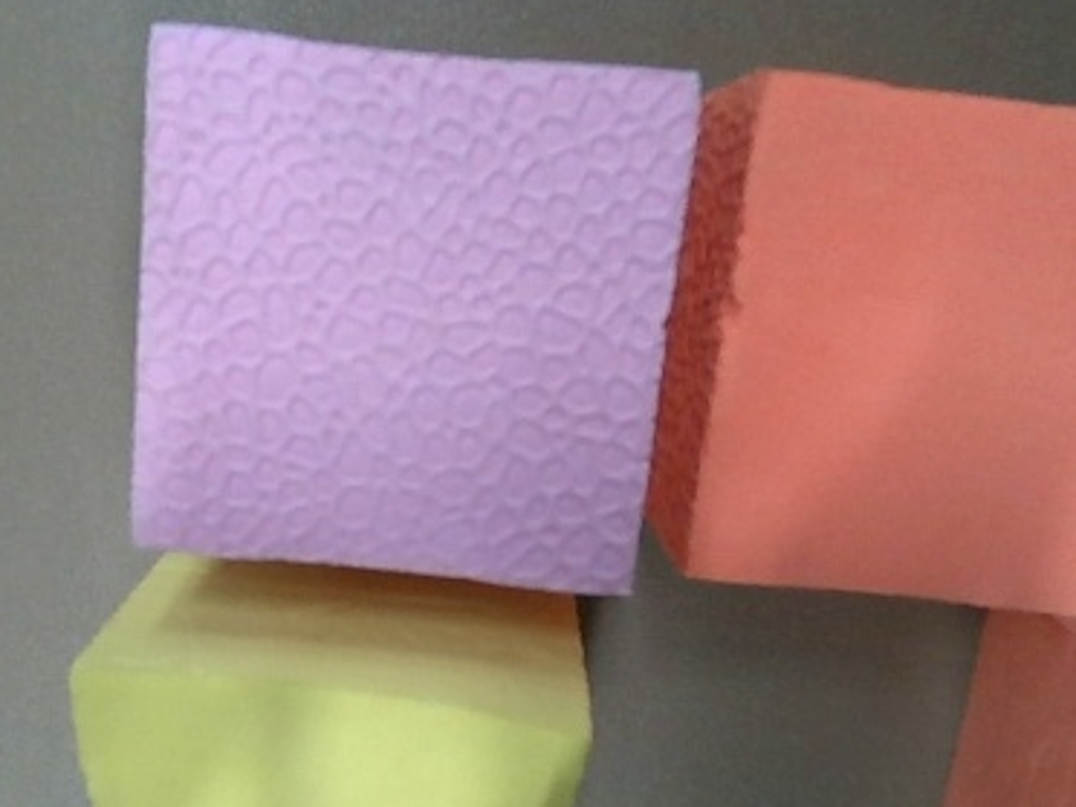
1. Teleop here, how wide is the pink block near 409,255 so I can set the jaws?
Approx. 2.3 in.
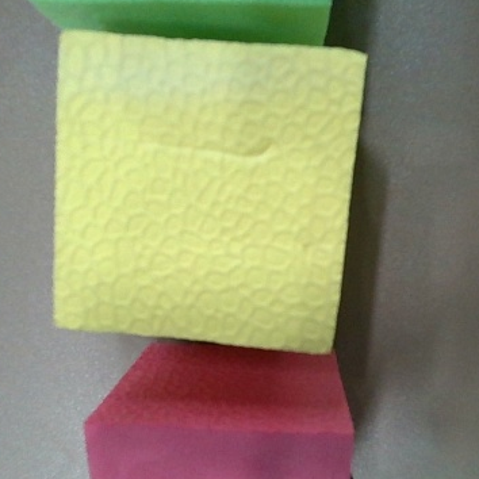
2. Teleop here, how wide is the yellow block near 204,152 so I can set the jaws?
Approx. 2.3 in.
